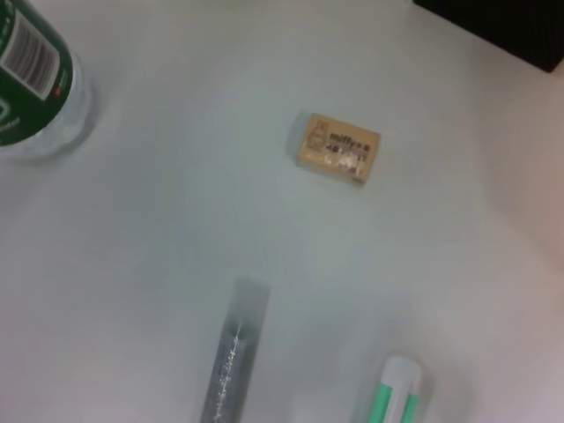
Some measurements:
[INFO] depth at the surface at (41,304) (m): 0.228
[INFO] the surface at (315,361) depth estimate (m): 0.217
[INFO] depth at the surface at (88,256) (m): 0.231
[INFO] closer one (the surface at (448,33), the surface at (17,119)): surface at (17,119)
